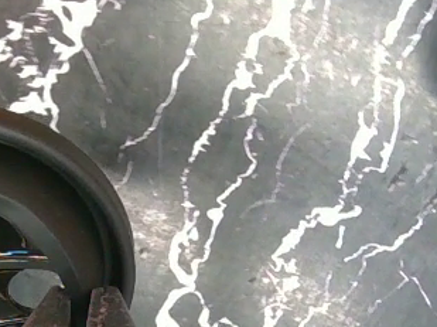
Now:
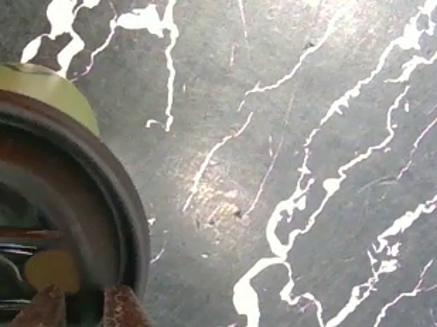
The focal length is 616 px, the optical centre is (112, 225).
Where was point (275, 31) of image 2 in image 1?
[131, 95]
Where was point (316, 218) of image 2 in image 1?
[210, 246]
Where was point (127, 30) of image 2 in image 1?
[19, 114]
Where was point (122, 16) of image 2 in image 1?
[13, 104]
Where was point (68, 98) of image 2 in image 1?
out of view
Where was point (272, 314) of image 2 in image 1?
out of view
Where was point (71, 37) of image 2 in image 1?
out of view
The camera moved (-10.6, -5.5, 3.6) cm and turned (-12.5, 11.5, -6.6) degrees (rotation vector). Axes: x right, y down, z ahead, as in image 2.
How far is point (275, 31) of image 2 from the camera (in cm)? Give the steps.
Match in image 1: (131, 95)
Lens distortion: small
Without the rotation = (131, 95) rotated by (12.5, -11.5, 6.6) degrees = (27, -61)
Disparity in x = 27 − 275 = -248 px
Pixels from centre = 27 − 112 = -85 px
Depth = (focal length × move right − pixels from centre × move ahead) ÷ disparity = (616 × (-10.6) − (-85) × 3.6) ÷ (-248) = (-6529.6 − (-306)) ÷ (-248) = -6223.6 ÷ (-248) = 25.1 cm
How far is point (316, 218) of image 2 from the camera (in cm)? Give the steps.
Match in image 1: (210, 246)
Lens distortion: small
Without the rotation = (210, 246) rotated by (12.5, -11.5, 6.6) degrees = (91, 115)
Disparity in x = 91 − 316 = -225 px
Pixels from centre = 91 − 112 = -21 px
Depth = (focal length × move right − pixels from centre × move ahead) ÷ disparity = (616 × (-10.6) − (-21) × 3.6) ÷ (-225) = (-6529.6 − (-75.6)) ÷ (-225) = -6454 ÷ (-225) = 28.7 cm
